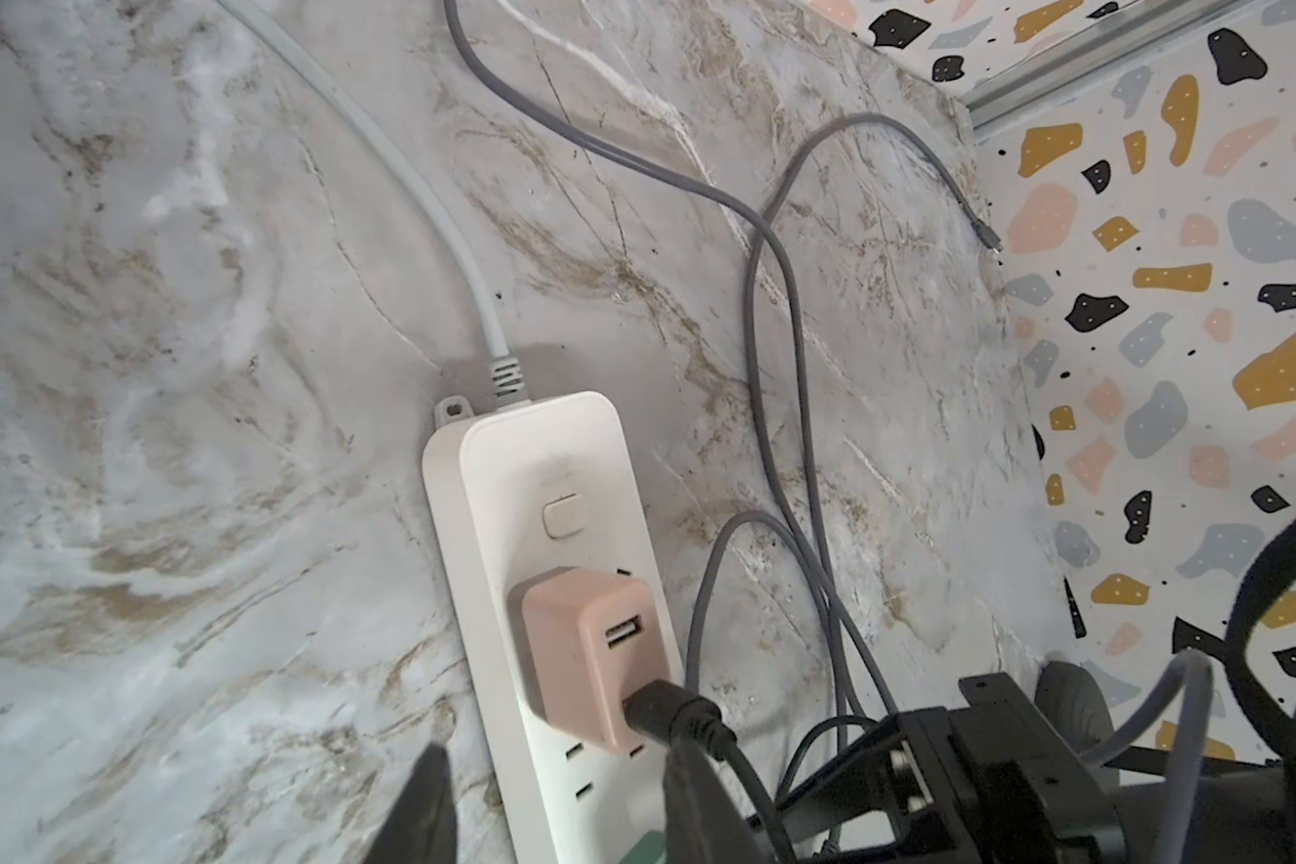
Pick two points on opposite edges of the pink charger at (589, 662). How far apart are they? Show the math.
Real span ≈ 3.9 cm
Edges: (534, 673), (664, 649)
Span in pixels = √((664 − 534)² + (673 − 649)²) = 132 px
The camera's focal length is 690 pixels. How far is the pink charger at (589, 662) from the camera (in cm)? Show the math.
Depth = focal length × real span / span in pixels = 690 × 3.9 / 132 = 20.4 cm
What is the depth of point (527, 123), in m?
0.307
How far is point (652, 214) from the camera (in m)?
0.345
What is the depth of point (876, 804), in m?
0.191
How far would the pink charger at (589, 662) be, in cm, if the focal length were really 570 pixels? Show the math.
Depth = focal length × real span / span in pixels = 570 × 3.9 / 132 = 16.8 cm
